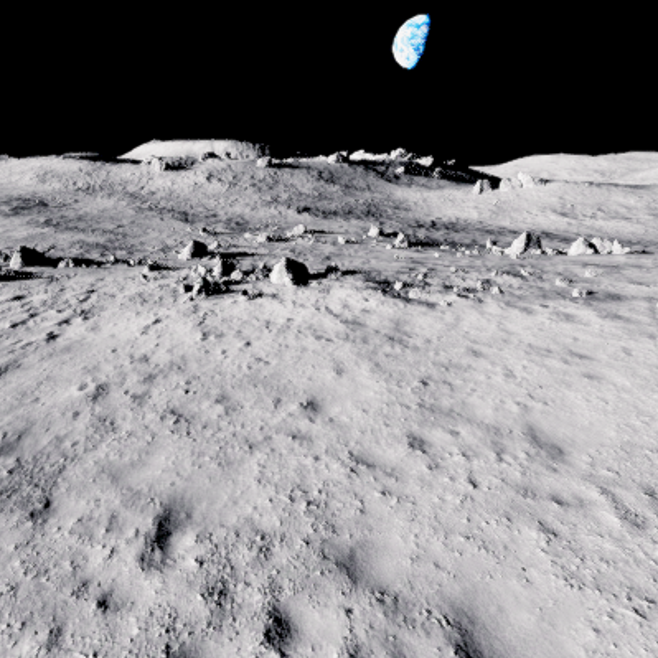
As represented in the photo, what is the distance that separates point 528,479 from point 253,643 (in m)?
4.51

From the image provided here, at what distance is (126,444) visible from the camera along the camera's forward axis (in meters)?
9.22

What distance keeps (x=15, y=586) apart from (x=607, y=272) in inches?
753

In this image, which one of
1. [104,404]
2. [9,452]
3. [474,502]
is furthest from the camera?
[104,404]

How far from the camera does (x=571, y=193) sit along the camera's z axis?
3184 inches

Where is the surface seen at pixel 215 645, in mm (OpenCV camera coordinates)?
(-1169, 3184, 5368)

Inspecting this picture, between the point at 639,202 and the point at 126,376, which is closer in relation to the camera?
the point at 126,376

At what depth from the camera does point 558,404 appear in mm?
9900

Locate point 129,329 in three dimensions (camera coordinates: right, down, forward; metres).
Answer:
(-6.44, -0.01, 16.41)

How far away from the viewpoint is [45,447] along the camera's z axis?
9106mm

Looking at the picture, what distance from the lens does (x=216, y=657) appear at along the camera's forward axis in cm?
525

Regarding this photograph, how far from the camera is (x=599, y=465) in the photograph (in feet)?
26.7

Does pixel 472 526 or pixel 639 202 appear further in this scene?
pixel 639 202

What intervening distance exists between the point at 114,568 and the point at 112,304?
15784mm

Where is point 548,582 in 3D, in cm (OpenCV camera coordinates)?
(236, 276, 613)

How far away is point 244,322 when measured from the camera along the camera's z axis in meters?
16.4

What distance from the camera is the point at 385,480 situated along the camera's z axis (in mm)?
8009

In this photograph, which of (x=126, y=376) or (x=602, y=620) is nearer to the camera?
(x=602, y=620)

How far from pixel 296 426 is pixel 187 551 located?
3.40m

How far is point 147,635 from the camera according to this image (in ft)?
17.9

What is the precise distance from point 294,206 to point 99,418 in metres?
70.5

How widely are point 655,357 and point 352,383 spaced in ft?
20.3

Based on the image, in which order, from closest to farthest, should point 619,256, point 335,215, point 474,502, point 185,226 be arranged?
1. point 474,502
2. point 619,256
3. point 185,226
4. point 335,215
